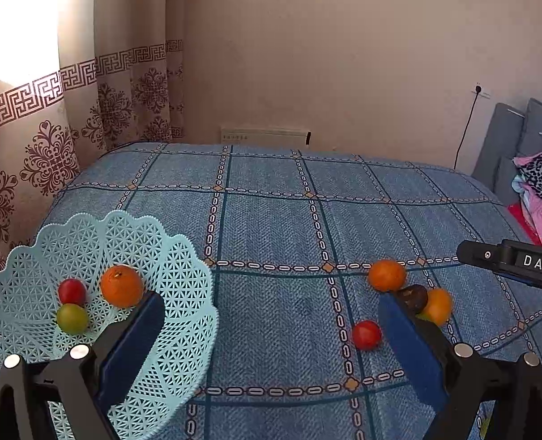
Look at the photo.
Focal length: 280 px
Can you tell if the point at (105, 92) is closer to the camera than the point at (231, 244)?
Options: No | Yes
-> No
Can you tell if the point at (158, 93) is closer to the camera than the point at (166, 399)?
Options: No | Yes
-> No
Can you tell if the point at (402, 31) is closer to the camera than the point at (374, 130)?
Options: No | Yes
-> Yes
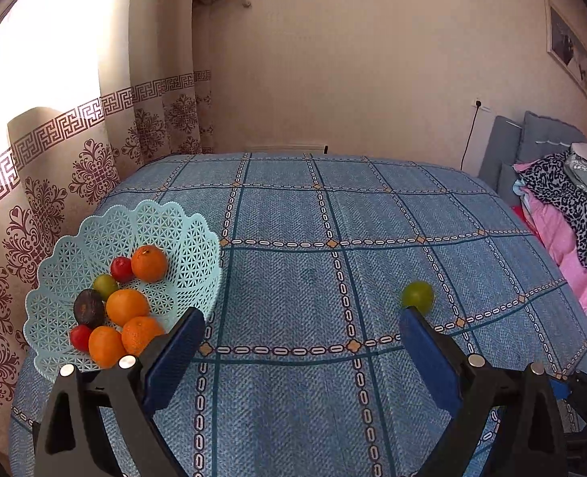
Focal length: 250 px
Can you tell if the point at (324, 112) is closer to the camera than the point at (103, 308)?
Options: No | Yes
-> No
Can you tell if the point at (282, 131) is closer to the camera than the point at (201, 253)?
Options: Yes | No
-> No
Can you tell if the point at (415, 287) is closer to the camera than the point at (301, 444)?
Options: Yes | No
-> No
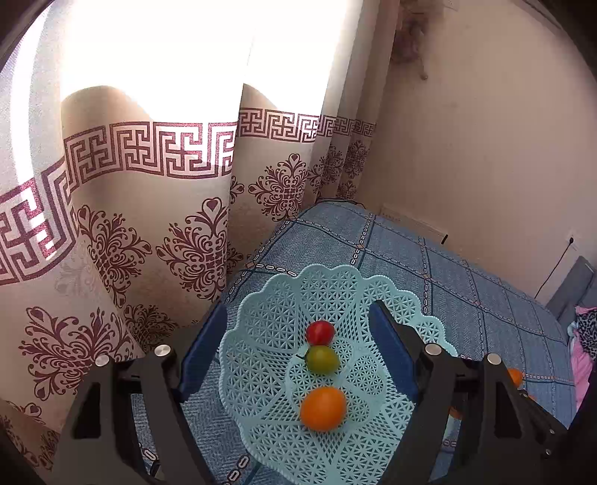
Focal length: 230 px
Can you tell if the point at (327, 344) is closer to the camera than the point at (215, 68)?
Options: No | Yes
-> No
Can you tell if the point at (98, 233) is closer to the camera than the point at (360, 211)?
Options: No | Yes
-> Yes
Can you tell if the point at (197, 233) is closer to the camera than the point at (403, 155)?
Options: Yes | No
-> Yes
